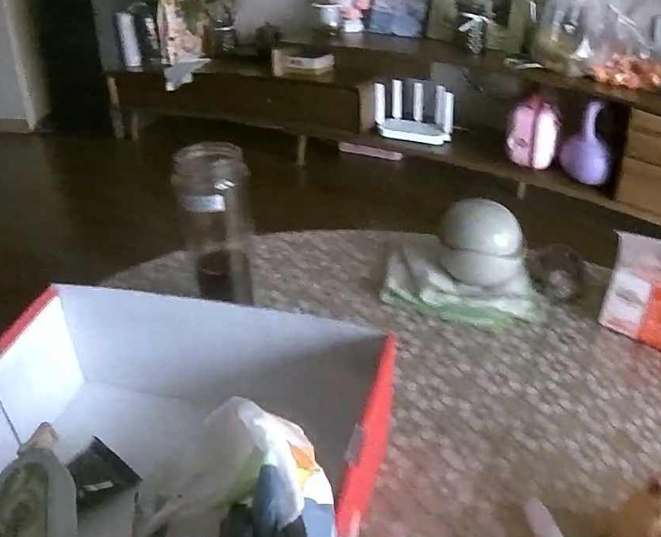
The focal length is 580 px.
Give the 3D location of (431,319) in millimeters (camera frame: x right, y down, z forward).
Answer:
(100, 48, 576)

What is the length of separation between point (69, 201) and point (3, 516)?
2.121 m

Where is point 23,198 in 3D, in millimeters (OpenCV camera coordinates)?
(-1228, -332, 2159)

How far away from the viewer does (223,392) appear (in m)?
0.455

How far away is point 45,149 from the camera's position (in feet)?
8.557

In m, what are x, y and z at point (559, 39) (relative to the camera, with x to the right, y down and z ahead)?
(0.665, -0.685, 1.527)

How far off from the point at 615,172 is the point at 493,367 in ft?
4.551

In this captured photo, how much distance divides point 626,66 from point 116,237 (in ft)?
5.507

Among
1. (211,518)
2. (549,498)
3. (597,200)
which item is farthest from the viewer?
(597,200)

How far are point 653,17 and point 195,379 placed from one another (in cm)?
181.7

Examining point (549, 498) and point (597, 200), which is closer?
point (549, 498)

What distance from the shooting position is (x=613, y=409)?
1.546ft

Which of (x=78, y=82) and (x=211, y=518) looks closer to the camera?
(x=211, y=518)

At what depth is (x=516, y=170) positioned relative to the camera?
1.751 m

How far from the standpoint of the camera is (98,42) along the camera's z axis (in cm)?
226.3

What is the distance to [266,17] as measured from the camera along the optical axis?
2.235 m

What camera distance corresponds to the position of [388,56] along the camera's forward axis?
1886mm

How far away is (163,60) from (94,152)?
0.555 metres

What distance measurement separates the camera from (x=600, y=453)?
0.429 metres

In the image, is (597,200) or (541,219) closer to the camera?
(597,200)

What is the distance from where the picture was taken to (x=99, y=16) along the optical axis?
86.93 inches

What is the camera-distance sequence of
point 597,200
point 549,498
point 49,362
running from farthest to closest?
1. point 597,200
2. point 49,362
3. point 549,498

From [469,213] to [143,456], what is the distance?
0.387 metres
